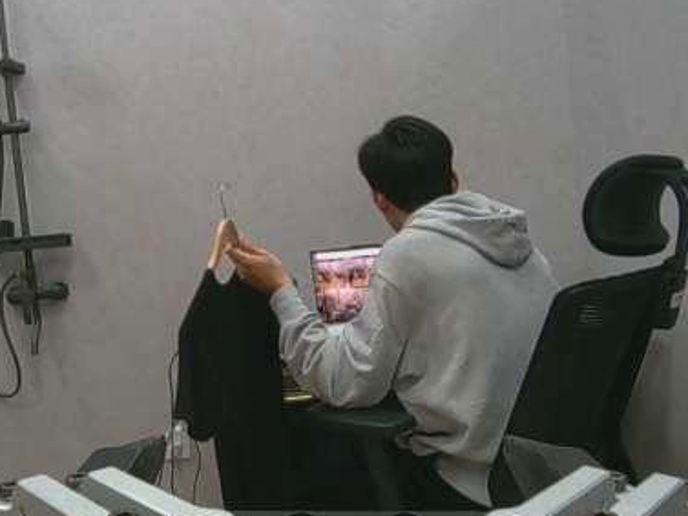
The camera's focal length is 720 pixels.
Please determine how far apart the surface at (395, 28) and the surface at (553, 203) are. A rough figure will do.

The real-world distance between the surface at (395, 28) and the surface at (553, 203) is approximately 78 centimeters.

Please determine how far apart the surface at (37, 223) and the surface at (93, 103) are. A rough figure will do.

The real-world distance between the surface at (37, 223) and the surface at (93, 103) is approximately 42 centimeters.

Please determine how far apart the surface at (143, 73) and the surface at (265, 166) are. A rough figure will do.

The real-world distance between the surface at (143, 73) and the surface at (265, 166) is approximately 48 centimeters.

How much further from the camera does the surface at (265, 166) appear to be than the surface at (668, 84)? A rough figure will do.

Behind the surface at (668, 84), at a greater camera distance, sits the surface at (265, 166), by 43 centimeters.

